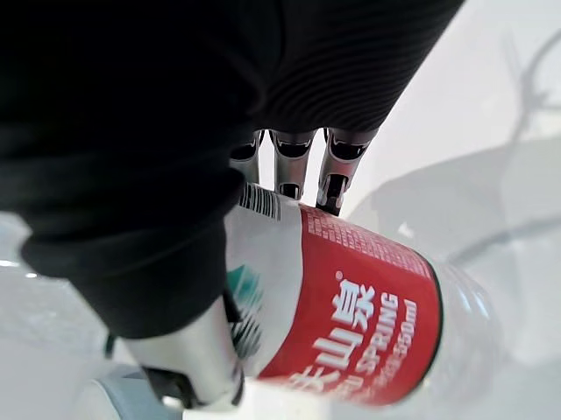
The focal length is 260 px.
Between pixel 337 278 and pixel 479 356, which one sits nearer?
pixel 337 278

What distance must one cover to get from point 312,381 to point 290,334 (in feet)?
0.083

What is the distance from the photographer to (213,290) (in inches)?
2.53

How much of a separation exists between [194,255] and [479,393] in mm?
175

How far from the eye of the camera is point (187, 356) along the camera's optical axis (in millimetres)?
66

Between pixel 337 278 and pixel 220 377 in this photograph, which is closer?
pixel 220 377

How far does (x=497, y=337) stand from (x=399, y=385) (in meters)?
0.082

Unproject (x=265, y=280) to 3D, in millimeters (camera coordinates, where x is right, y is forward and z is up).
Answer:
(-3, 81, -18)

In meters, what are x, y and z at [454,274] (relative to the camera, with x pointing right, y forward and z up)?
(0.093, 0.137, -0.028)

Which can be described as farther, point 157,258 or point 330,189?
point 330,189

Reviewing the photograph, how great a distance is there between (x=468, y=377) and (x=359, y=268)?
0.095 metres

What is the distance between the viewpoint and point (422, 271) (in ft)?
0.385

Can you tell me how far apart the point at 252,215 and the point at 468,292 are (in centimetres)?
12.3

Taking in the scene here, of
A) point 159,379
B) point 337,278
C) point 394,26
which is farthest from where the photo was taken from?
point 337,278

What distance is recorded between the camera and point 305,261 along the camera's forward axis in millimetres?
91

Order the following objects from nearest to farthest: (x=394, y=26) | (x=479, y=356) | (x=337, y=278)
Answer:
(x=394, y=26) → (x=337, y=278) → (x=479, y=356)

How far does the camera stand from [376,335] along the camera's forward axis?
0.098m

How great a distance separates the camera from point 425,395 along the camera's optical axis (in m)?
0.138

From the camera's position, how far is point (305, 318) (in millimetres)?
89

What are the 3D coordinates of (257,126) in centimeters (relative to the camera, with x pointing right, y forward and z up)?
(-0.5, 7.3, 2.6)

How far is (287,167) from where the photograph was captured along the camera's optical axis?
129 millimetres

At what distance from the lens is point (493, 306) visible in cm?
15.1
